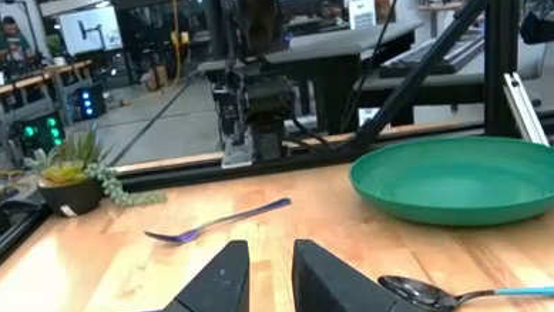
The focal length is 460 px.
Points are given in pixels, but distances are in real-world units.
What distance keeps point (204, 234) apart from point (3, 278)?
0.820ft

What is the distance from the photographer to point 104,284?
1.569 ft

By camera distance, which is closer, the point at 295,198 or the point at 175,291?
the point at 175,291

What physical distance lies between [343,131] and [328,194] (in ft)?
1.59

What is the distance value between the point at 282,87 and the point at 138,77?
5384 mm

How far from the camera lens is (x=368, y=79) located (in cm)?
105.8

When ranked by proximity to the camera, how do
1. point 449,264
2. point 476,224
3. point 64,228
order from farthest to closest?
point 64,228, point 476,224, point 449,264

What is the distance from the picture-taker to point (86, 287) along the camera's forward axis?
1.571ft

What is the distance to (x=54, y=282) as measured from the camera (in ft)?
1.62

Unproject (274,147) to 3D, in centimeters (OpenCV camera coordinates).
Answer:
(-0.7, -1.3, 76.7)

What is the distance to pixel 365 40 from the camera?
112.0 cm

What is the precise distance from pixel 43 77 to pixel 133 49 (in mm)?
1196

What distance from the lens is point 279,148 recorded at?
30.38 inches

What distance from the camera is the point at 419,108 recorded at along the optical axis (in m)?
0.97

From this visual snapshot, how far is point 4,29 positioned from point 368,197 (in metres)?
5.25

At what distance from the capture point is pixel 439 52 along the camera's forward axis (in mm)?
727

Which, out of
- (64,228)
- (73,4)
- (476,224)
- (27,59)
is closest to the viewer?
(476,224)

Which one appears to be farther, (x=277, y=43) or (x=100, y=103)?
(x=100, y=103)

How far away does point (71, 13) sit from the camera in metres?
5.24

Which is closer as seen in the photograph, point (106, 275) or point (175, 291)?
point (175, 291)

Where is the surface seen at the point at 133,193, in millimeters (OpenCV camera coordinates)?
(-242, 62, 754)

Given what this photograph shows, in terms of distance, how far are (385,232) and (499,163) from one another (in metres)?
0.21

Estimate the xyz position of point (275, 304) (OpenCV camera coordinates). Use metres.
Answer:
(-0.002, 0.134, 0.411)
